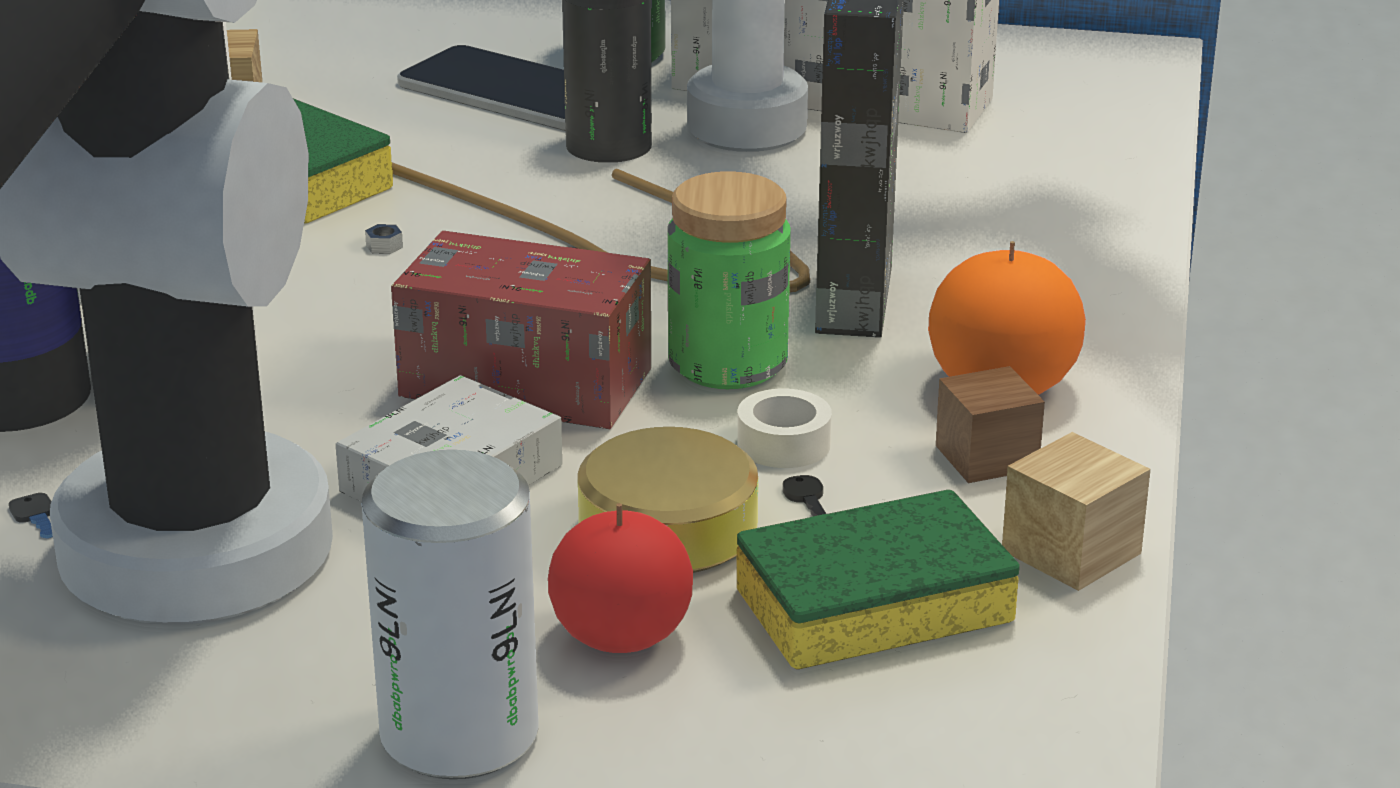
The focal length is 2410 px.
Going by depth from the camera, is the surface at column 824, row 179 the nearer one relative to the phone at column 491, row 83?
A: Yes B: No
Answer:
A
Which of the two, the can at column 452, row 612 or the key at column 805, row 492, is further from the camera?
A: the can B: the key
Answer:
B
Is it the case that the surface at column 450, row 736 lies farther from the camera than the surface at column 696, row 469?
A: No B: Yes
Answer:
A
So which is further, the surface at column 157, row 439 or the surface at column 813, row 283?
A: the surface at column 157, row 439 B: the surface at column 813, row 283
Answer:
B
distance camera the jar at column 728, row 280
A: 1232 mm B: 685 mm
Answer:
A
